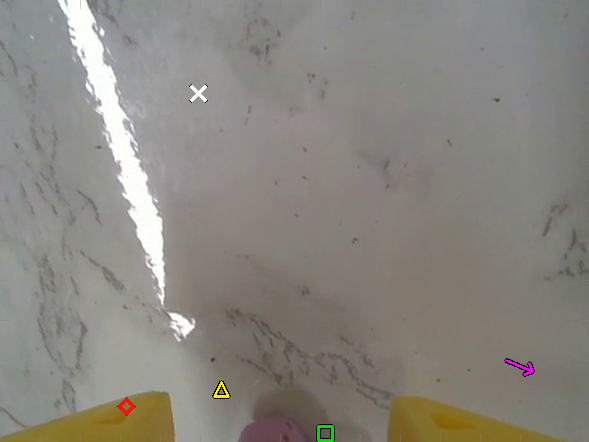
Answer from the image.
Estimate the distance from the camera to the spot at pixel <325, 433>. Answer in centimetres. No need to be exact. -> The camera is 12 cm from the spot at pixel <325, 433>.
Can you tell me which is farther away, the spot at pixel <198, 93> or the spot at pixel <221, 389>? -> That would be the spot at pixel <221, 389>.
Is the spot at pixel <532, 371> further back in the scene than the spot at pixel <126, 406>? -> Yes
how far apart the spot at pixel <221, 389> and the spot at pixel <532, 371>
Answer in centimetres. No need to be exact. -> I'd say 7 cm.
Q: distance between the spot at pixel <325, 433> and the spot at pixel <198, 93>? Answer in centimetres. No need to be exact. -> They're about 8 cm apart.
